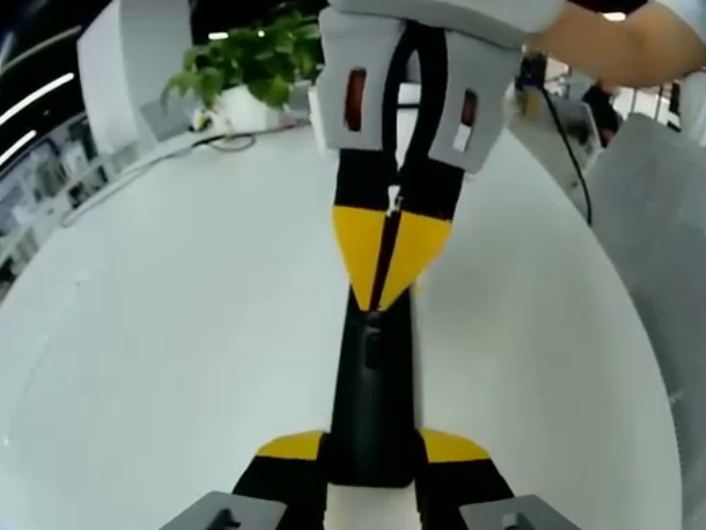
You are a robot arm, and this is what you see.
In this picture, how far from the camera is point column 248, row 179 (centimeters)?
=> Around 38.2 cm.
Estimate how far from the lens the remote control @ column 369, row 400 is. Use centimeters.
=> Around 12.6 cm.
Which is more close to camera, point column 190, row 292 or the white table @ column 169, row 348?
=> The white table @ column 169, row 348.
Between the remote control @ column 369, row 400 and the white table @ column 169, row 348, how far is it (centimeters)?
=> Around 15.0 cm.
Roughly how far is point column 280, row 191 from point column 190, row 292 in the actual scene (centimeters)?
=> Around 17.0 cm.
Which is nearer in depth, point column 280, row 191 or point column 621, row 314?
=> Point column 621, row 314.
